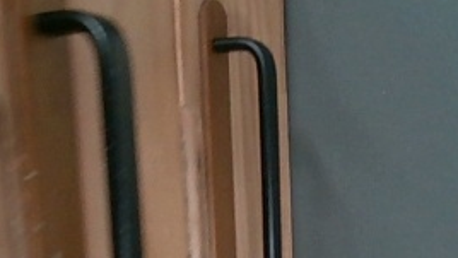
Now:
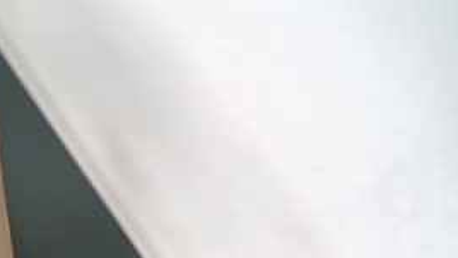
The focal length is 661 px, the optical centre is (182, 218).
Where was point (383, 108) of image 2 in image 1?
out of view
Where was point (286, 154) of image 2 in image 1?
out of view
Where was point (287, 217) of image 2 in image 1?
out of view
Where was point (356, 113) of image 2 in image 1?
out of view
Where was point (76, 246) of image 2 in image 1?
out of view
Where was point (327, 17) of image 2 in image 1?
out of view
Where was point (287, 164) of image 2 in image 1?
out of view
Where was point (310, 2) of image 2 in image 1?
out of view
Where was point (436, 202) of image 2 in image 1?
out of view
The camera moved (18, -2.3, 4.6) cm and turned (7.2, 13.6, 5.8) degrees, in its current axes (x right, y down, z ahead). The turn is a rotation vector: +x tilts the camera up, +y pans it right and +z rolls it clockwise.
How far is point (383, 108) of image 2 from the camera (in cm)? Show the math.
In image 1: out of view, so can't triangulate
Estimated depth ≈ 35.9 cm
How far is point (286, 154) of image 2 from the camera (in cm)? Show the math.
In image 1: out of view, so can't triangulate
Estimated depth ≈ 37.3 cm
